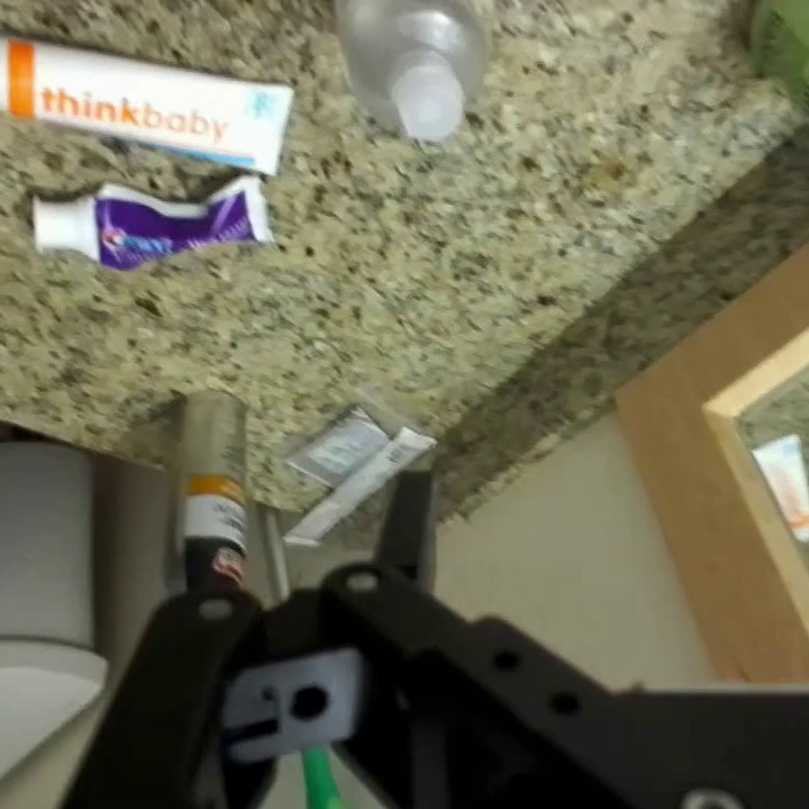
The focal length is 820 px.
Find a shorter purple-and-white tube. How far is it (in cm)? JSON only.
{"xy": [162, 225], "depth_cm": 47.6}
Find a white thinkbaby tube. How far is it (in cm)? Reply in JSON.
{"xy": [117, 103], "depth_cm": 41.6}
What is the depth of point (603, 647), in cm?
52.6
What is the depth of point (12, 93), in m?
0.394
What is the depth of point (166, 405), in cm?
61.8
